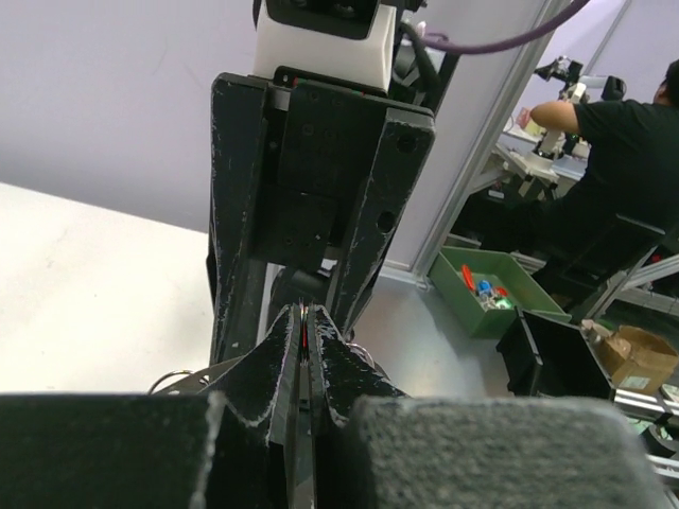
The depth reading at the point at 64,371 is 480 mm.
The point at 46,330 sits 517 mm from the camera.
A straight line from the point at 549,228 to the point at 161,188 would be 1652 mm long.
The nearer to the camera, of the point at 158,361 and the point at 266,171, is the point at 266,171.
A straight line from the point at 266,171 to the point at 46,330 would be 455 mm long.
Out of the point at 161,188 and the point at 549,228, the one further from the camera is the point at 549,228.
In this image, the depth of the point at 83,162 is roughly 776 mm.
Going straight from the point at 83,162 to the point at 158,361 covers 440 mm.
